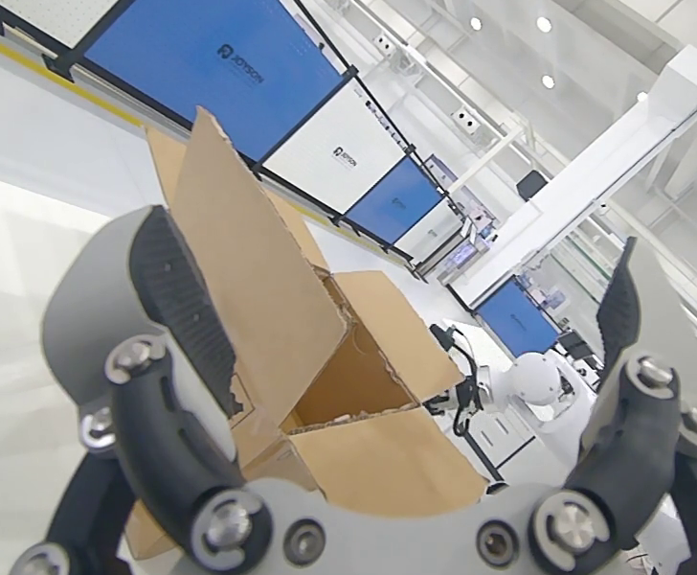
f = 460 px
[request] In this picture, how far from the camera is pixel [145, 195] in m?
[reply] 2.17 m
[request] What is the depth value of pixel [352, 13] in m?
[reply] 6.67 m
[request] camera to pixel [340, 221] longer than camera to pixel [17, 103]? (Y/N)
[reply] Y
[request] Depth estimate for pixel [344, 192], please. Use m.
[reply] 4.50 m
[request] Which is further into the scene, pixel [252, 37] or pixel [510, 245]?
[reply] pixel [510, 245]
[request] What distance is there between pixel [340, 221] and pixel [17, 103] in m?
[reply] 3.27 m
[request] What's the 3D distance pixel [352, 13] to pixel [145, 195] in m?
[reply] 6.00 m
